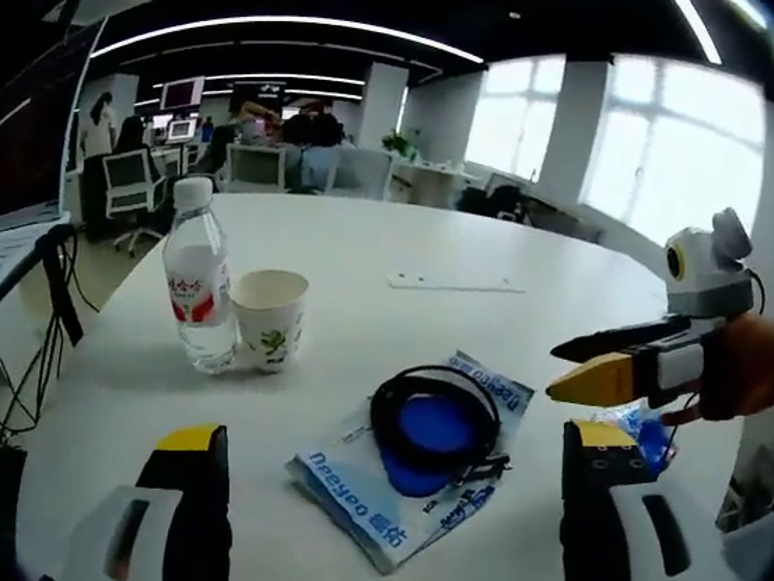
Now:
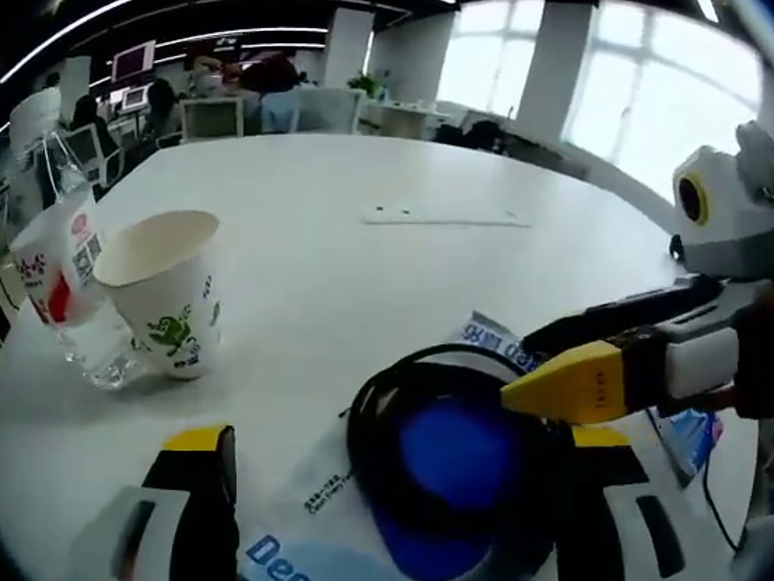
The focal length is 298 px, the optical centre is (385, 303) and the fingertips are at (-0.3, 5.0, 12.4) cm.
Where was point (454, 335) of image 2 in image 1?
[442, 361]
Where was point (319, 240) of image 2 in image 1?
[357, 295]
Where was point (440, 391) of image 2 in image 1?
[427, 389]
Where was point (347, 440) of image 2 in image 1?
[370, 410]
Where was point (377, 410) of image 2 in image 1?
[386, 397]
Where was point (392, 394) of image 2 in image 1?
[394, 390]
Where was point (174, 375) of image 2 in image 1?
[262, 369]
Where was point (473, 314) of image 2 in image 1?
[457, 351]
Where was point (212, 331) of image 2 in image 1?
[294, 344]
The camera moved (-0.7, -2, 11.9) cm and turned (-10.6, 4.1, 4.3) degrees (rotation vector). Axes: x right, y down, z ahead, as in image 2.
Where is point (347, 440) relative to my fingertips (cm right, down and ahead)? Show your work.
Same point in image 1: (370, 410)
Lens distortion: small
Corrected for the turn = (370, 410) rotated by (10.6, -4.1, -4.3) degrees = (355, 353)
Parallax in y = 353 - 440 = -87 px
Pixels from centre = 353 - 303 = 50 px
Depth = (focal length * move down - pixels from centre * move ahead) / parallax = (298 * (-2) - 50 * 11.9) / (-87) = (-596 - 595) / (-87) = -1191 / (-87) = 13.7 cm
Right of the camera: about -1.9 cm
Down from the camera: about 6.8 cm
Offset = (right, down, depth) - fingertips = (-1.9, 6.8, 13.7) - (-0.3, 5.0, 12.4) = (-1.6, 1.8, 1.3) cm
Would closing now pinch that exact spot? maybe
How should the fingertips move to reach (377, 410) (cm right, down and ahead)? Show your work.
Same point in image 1: (386, 397)
Lens distortion: small
Corrected for the turn = (386, 397) rotated by (10.6, -4.1, -4.3) degrees = (370, 340)
Parallax in y = 340 - 410 = -70 px
Pixels from centre = 340 - 303 = 37 px
Depth = (focal length * move down - pixels from centre * move ahead) / parallax = (298 * (-2) - 37 * 11.9) / (-70) = (-596 - 440.3) / (-70) = -1036.3 / (-70) = 14.8 cm
Right of the camera: about -0.4 cm
Down from the camera: about 5.6 cm
Offset = (right, down, depth) - fingertips = (-0.4, 5.6, 14.8) - (-0.3, 5.0, 12.4) = (-0.1, 0.6, 2.4) cm
Would closing now pinch that exact spot? no
